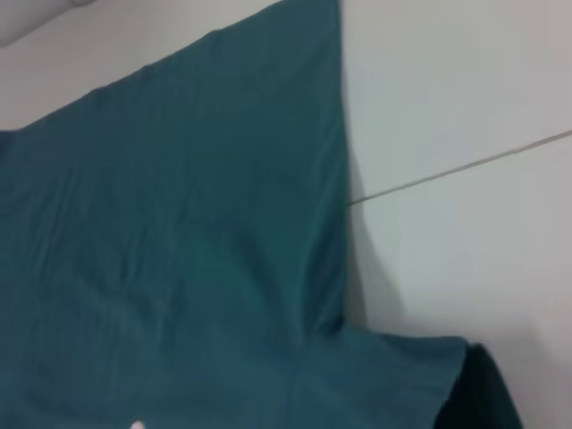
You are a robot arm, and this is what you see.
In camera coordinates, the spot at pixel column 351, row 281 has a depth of 38.5 centimetres.
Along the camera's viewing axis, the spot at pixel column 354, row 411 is 33.0 centimetres out.
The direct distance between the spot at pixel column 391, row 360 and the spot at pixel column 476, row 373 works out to 5.2 centimetres.
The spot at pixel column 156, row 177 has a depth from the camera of 56.7 centimetres.
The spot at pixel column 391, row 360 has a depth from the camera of 34.1 centimetres.
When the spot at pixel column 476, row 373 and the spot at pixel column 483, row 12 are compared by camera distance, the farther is the spot at pixel column 483, row 12.
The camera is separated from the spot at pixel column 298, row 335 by 37.8 centimetres.
